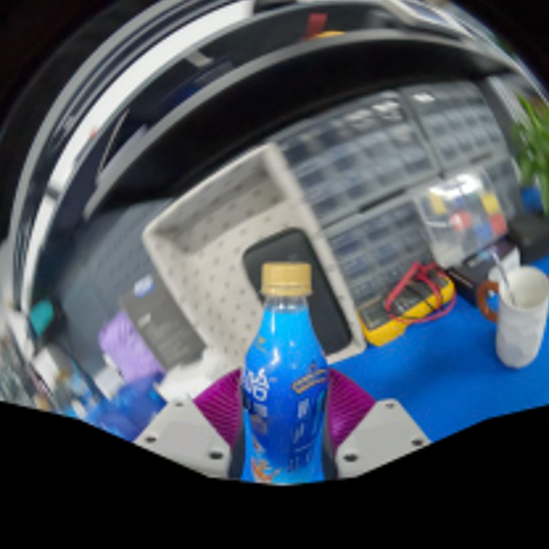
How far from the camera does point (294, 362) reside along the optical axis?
0.10 meters

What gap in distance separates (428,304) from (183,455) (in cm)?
41.4

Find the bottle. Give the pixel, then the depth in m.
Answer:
[286,384], 0.097 m

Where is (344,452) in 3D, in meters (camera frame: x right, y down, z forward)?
(0.023, 0.061, 0.058)

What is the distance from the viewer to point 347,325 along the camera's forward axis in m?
0.36

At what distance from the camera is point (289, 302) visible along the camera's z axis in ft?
0.36

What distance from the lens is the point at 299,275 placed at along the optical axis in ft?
0.35

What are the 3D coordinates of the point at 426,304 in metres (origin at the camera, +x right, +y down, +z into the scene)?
(0.268, 0.054, 0.342)

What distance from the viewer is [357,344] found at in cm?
36.8

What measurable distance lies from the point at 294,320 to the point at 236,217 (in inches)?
12.39

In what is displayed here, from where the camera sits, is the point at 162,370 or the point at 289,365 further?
the point at 162,370

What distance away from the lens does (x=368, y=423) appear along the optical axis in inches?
2.80

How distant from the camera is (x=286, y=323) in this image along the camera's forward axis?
0.347ft

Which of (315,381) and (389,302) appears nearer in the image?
(315,381)

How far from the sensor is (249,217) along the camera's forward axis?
1.267ft

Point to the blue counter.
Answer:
[476,378]

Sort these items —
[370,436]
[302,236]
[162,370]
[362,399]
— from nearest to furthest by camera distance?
[370,436], [362,399], [302,236], [162,370]

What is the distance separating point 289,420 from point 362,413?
3.9cm
